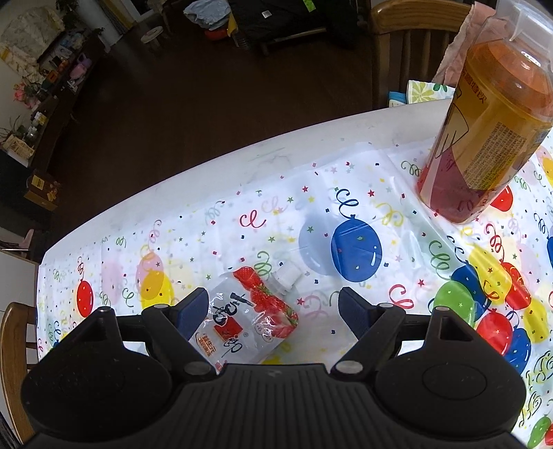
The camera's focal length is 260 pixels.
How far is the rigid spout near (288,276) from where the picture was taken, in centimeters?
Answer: The depth is 21.1 cm.
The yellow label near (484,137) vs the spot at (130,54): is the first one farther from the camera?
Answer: No.
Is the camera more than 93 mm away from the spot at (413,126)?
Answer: Yes.
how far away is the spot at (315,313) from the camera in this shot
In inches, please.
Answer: It's 7.7 in away.
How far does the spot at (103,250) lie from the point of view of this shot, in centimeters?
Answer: Roughly 27.2 cm.
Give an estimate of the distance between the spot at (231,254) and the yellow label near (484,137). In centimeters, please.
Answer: The distance is about 21.4 cm.
